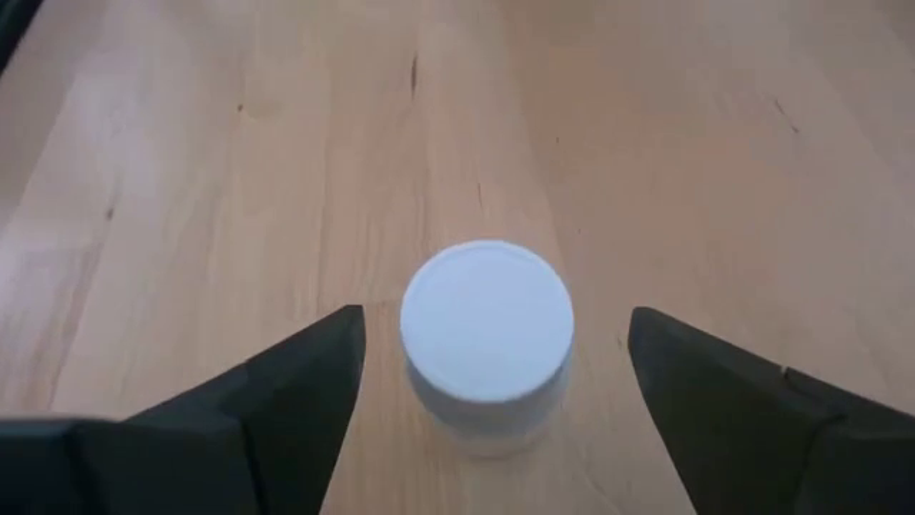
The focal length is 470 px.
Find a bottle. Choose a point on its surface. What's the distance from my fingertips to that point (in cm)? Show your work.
Where the fingertips would meet: pixel (500, 337), depth: about 10.9 cm
Bottle: pixel (488, 344), depth: about 9.1 cm
Forward = object depth - fingertip depth = 9.1 - 10.9 = -1.8 cm
Right of the fingertips: about -0.4 cm
Down from the fingertips: about -0.2 cm
Distance = sqrt(forward^2 + right^2 + down^2) = sqrt((-1.8)^2 + (-0.4)^2 + (-0.2)^2) = 1.9 cm
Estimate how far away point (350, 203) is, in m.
0.196
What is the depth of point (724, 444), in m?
0.075
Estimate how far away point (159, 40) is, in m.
0.262
